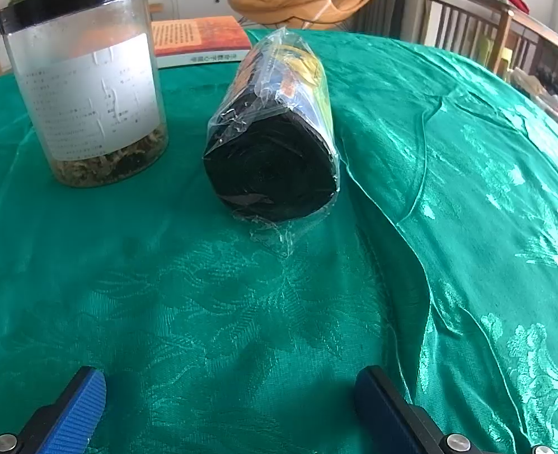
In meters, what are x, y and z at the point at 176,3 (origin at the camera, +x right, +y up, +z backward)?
(-0.673, 1.709, -2.122)

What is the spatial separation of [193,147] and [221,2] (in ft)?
8.626

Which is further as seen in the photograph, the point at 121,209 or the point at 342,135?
the point at 342,135

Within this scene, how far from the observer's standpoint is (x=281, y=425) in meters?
0.100

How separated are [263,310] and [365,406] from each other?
0.177ft

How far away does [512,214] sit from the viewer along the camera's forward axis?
0.657 feet

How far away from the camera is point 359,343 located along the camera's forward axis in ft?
0.409

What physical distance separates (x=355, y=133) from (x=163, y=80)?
0.188 meters

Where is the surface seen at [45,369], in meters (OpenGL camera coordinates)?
(-0.089, -0.053, -0.102)

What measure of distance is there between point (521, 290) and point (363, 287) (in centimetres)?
9.9

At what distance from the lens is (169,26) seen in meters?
0.382

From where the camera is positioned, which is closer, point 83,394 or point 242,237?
point 83,394

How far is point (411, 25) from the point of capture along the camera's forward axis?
1.977 metres

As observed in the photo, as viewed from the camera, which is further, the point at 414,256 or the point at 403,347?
the point at 414,256

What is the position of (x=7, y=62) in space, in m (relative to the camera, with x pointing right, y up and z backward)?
(-2.085, 1.464, -1.936)

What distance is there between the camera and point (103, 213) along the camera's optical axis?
165mm

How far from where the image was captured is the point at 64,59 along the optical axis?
0.128 metres

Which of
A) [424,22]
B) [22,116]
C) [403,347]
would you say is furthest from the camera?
[424,22]

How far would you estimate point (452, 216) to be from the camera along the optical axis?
187 millimetres

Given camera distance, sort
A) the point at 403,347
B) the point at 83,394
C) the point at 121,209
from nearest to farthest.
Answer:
the point at 83,394 < the point at 403,347 < the point at 121,209

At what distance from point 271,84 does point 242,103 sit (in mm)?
16

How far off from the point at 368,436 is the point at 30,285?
157 millimetres

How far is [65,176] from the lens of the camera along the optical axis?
6.91 inches
